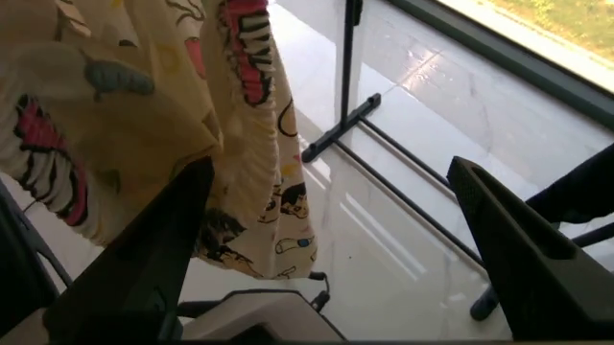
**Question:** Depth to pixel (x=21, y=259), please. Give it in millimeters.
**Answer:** Its depth is about 252 millimetres.

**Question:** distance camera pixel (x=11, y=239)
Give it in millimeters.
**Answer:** Pixel (x=11, y=239) sits about 260 millimetres away.

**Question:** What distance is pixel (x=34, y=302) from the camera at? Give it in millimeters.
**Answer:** Close to 235 millimetres.

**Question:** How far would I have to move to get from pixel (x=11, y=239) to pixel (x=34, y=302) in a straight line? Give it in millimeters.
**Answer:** Just about 65 millimetres.

